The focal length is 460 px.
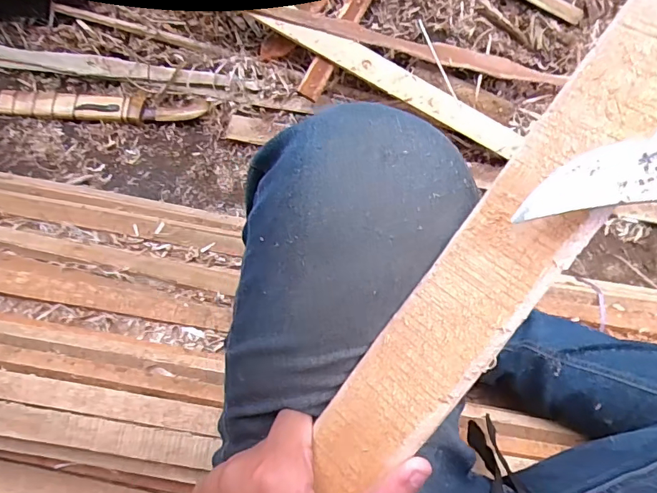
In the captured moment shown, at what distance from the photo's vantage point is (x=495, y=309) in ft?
0.652

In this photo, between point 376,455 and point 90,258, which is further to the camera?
point 90,258

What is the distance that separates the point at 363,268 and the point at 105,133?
96.4cm

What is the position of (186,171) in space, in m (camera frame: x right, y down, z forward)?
(-0.300, -0.157, 0.969)

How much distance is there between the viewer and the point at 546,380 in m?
0.524

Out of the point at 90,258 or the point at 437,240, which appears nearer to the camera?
the point at 437,240

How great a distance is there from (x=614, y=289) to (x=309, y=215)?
0.757 metres

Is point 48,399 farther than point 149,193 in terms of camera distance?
No

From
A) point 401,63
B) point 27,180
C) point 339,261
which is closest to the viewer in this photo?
point 339,261

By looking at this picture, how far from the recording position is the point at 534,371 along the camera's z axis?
530 millimetres

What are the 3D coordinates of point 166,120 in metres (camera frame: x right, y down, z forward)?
(-0.352, -0.274, 1.001)

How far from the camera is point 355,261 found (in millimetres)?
210

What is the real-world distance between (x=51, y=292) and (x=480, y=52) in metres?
0.887

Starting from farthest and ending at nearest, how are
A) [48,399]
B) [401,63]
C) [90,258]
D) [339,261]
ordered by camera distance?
[401,63] > [90,258] > [48,399] > [339,261]

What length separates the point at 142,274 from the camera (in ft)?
2.237

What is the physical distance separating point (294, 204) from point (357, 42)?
0.760m

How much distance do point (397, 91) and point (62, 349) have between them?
71.8cm

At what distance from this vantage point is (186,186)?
95.0 centimetres

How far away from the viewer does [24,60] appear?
102.6 centimetres

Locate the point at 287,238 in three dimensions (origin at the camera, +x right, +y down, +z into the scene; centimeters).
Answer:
(-2.0, -0.4, 22.5)

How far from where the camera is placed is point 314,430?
0.236 m

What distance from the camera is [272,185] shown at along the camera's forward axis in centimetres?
24.6

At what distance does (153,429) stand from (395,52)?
80.5 centimetres
